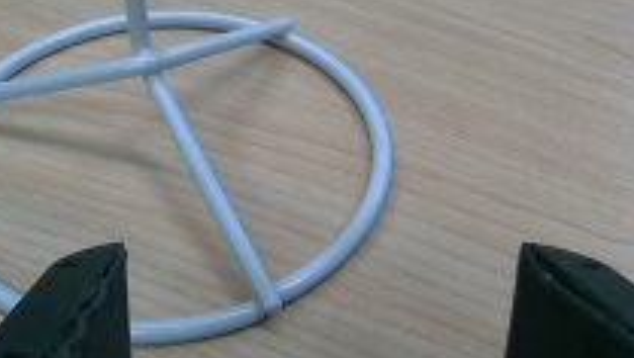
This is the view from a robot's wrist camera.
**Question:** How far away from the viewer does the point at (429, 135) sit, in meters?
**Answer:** 0.212 meters.

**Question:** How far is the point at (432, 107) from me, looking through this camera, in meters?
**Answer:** 0.221 meters.

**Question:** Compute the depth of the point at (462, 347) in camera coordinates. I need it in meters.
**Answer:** 0.159 meters.

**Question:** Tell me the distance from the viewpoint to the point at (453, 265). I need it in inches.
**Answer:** 7.0 inches.

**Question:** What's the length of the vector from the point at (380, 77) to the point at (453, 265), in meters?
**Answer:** 0.080 meters.

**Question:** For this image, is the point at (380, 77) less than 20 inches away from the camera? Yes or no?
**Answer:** Yes.

